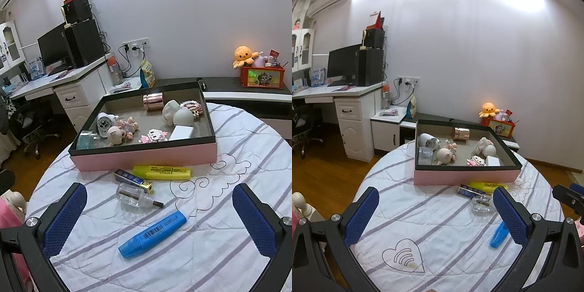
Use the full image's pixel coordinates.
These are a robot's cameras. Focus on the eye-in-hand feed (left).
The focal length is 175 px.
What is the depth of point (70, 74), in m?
1.154
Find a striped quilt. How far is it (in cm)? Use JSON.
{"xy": [247, 145], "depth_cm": 30.3}
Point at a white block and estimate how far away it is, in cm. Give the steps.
Position in the image: (182, 133)
Edges: (172, 133), (192, 133)
Size in pixels = 192 - 172 = 20 px
Actual size ≈ 4.0 cm
Depth = focal length · actual size / size in pixels = 175 · 4.0 / 20 = 35.0 cm
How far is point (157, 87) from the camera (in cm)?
46.2
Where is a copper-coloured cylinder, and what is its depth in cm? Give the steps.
Position in the image: (152, 101)
Edges: (143, 103), (163, 101)
Size in pixels = √((163 - 143)² + (103 - 101)²) = 20 px
Actual size ≈ 5.1 cm
Depth = focal length · actual size / size in pixels = 175 · 5.1 / 20 = 44.6 cm
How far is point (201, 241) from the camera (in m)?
0.193
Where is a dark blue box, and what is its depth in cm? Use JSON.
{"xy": [133, 180], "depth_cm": 28.0}
